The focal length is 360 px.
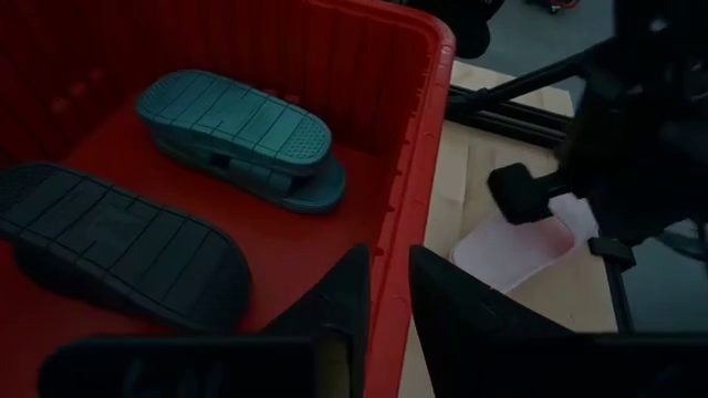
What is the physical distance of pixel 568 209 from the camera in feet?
1.472

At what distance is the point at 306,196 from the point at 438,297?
1.201 ft

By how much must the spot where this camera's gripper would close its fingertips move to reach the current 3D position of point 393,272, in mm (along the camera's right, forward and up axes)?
(10, 85, -19)

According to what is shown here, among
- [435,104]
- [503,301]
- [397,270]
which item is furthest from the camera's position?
[435,104]

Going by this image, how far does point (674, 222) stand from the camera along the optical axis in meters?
0.270

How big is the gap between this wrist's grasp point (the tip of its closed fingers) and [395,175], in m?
0.153

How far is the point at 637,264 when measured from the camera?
48.6cm

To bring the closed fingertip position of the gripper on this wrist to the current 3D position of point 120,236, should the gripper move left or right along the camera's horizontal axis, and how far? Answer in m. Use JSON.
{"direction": "left", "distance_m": 0.212}

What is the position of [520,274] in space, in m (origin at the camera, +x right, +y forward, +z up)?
(0.193, 0.420, -0.085)

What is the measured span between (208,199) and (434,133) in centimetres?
30.0

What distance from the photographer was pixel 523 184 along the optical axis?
15.16 inches

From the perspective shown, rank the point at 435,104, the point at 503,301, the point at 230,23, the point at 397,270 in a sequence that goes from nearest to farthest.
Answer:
the point at 503,301 < the point at 397,270 < the point at 435,104 < the point at 230,23

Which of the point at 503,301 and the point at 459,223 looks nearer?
the point at 503,301

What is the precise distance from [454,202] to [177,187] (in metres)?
0.363

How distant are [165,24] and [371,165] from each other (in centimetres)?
31.6

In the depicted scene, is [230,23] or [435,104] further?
[230,23]

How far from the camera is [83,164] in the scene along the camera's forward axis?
44.3 centimetres

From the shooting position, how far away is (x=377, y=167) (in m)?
0.509

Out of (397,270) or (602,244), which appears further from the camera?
(602,244)

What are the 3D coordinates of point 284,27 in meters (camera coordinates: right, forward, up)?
(-0.081, 0.404, 0.199)

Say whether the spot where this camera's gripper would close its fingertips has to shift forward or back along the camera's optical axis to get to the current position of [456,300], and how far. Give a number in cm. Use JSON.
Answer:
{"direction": "back", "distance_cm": 4.0}

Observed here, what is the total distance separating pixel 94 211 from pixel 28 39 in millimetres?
215

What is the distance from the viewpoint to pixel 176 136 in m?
0.411

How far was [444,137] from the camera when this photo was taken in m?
0.577

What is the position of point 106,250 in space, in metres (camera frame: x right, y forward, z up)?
(-0.206, 0.293, -0.040)

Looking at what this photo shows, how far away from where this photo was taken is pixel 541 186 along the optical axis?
38.0cm

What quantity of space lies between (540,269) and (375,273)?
0.314m
